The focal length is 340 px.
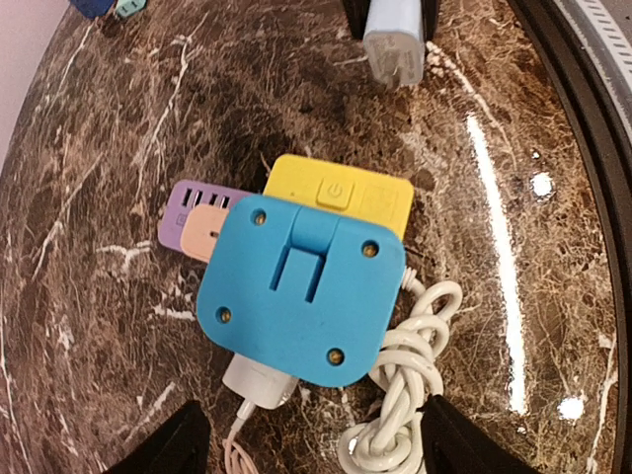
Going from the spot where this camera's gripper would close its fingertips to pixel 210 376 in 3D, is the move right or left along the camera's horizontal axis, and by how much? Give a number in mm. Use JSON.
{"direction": "left", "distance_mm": 71}

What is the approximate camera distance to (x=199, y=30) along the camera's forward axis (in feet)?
1.018

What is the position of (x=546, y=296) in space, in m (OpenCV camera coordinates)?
(0.152, 0.037, 0.177)

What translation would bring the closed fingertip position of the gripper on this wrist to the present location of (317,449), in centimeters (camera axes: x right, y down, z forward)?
(0.4, 8.3, 9.9)

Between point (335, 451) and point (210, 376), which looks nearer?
point (335, 451)

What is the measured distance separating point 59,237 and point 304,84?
0.290 m

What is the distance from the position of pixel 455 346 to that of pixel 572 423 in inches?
4.18

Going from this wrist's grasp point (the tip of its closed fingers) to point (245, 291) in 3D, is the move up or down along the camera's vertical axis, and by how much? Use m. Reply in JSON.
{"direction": "up", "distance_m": 0.036}

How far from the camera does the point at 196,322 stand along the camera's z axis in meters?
0.232

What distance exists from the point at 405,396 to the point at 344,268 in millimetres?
91

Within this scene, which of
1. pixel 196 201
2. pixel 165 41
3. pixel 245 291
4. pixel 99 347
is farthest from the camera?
pixel 165 41

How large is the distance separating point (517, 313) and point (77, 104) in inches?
19.99

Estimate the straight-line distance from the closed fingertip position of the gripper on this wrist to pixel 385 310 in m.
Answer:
0.039

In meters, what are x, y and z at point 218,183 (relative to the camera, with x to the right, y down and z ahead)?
(-0.069, -0.043, 0.253)

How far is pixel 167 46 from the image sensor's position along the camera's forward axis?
1.043 feet

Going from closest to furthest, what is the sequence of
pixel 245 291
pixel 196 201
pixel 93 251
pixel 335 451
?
pixel 245 291
pixel 335 451
pixel 196 201
pixel 93 251

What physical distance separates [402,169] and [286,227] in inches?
5.29

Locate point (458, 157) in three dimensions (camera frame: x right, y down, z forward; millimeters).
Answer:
(103, -55, 212)

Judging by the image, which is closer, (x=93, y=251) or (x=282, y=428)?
(x=282, y=428)

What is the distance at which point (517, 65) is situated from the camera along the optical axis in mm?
215

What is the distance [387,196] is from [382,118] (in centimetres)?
13.0

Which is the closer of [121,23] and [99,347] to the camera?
[99,347]

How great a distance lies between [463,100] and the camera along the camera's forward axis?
0.220 m

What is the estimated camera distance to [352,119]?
0.238 m

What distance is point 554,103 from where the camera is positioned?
0.659 ft

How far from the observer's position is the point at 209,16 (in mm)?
314

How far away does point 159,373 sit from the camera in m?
0.229
